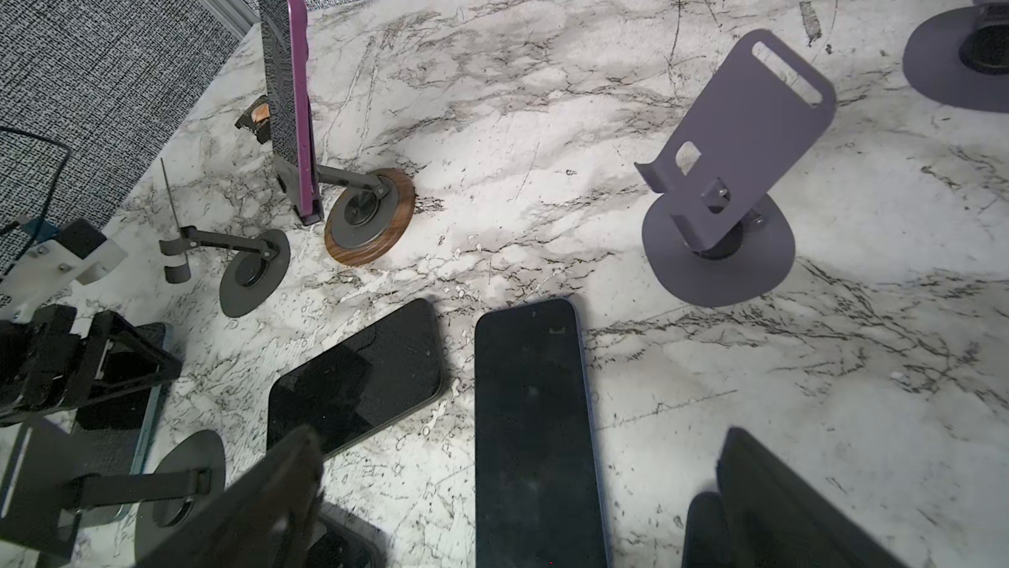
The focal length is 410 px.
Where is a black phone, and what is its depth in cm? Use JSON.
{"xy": [541, 547], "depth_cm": 20.9}
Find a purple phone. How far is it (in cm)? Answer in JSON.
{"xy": [281, 5], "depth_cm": 24.7}
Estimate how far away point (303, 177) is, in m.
0.283
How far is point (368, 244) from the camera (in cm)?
35.8
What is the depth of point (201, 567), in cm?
6.3
